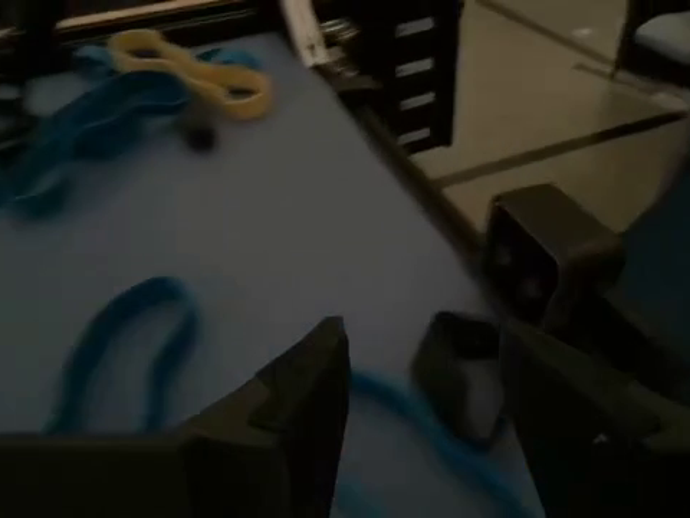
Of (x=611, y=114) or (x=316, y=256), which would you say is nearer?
(x=316, y=256)

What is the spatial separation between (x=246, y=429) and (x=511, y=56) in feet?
8.763

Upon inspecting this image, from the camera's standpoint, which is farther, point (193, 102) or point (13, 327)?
point (193, 102)

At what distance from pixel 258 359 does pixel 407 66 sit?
0.458 m

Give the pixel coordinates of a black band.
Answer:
(453, 377)

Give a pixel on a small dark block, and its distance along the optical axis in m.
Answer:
(549, 259), 0.156 m

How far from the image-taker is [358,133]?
0.321 meters

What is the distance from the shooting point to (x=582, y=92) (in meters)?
2.001

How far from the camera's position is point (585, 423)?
67mm

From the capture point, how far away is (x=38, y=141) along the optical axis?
0.336 metres

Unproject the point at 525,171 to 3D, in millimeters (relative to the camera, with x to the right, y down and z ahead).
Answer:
(647, -312, 1616)

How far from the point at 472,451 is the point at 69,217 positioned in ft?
0.852

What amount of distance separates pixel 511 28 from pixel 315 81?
2749 mm

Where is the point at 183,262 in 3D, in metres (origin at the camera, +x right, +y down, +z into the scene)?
(-0.082, 0.002, 0.246)

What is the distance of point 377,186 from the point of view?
0.899ft

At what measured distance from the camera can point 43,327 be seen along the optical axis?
0.226 metres

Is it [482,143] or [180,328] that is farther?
[482,143]

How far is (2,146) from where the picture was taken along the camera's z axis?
336mm

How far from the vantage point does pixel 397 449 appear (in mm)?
159
